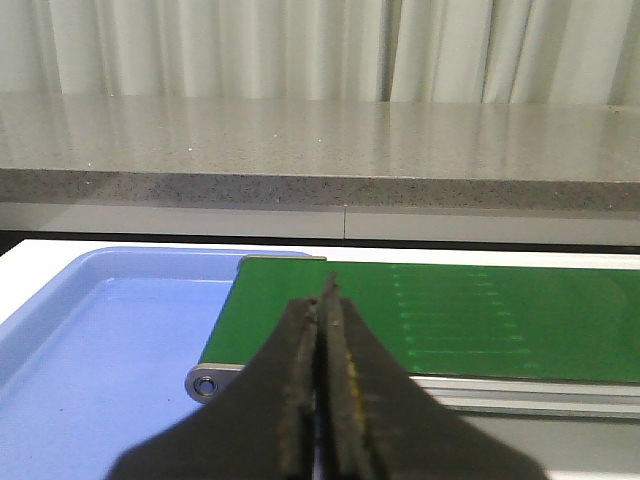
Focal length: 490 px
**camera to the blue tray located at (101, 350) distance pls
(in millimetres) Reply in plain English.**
Roughly 423 millimeters from the viewpoint.

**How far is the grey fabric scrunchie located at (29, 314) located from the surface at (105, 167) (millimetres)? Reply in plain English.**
I'd need a view that shows the grey fabric scrunchie, and this one doesn't.

